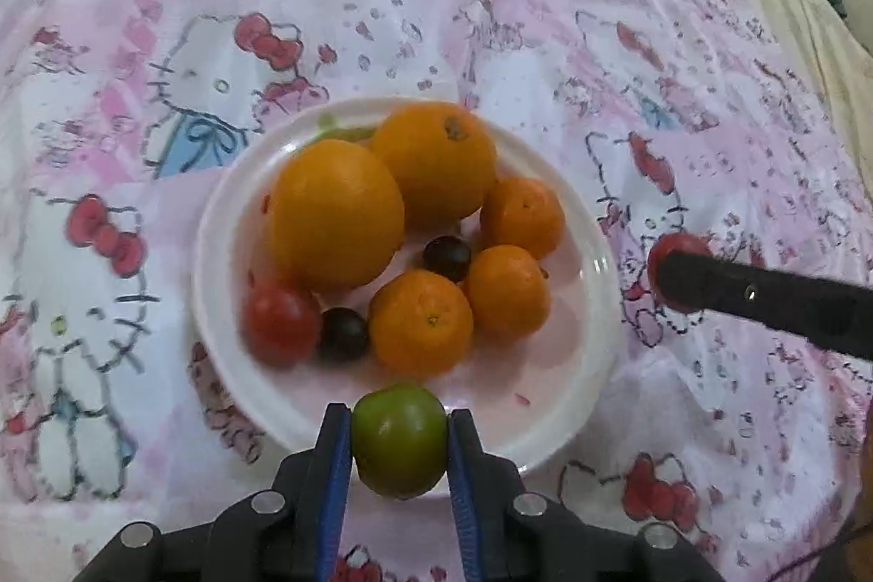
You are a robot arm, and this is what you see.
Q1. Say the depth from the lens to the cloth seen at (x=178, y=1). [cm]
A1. 22.3

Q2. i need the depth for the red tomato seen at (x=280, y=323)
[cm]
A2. 15.8

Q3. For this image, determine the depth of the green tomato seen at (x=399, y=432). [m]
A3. 0.112

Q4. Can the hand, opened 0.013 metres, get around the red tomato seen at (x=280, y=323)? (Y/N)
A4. N

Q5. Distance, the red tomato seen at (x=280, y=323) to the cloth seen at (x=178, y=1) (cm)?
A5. 25.5

